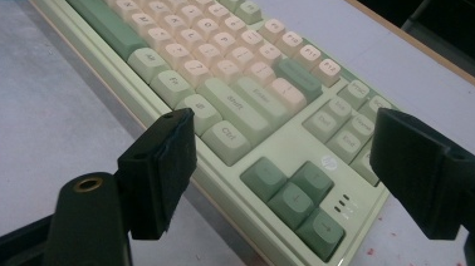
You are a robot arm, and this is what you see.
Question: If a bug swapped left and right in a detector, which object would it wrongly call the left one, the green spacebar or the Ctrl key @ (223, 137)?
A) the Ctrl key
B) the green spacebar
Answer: A)

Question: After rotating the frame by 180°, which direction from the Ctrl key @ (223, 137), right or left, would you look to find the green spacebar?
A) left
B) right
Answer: B)

